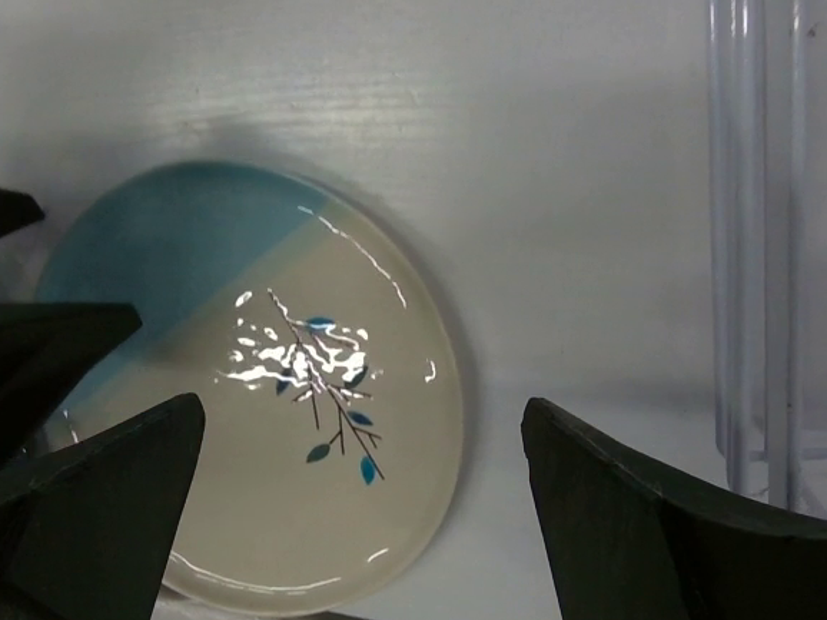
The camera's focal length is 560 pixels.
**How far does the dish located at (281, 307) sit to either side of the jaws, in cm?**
3.7 cm left

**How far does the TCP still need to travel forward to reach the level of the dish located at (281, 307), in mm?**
80 mm

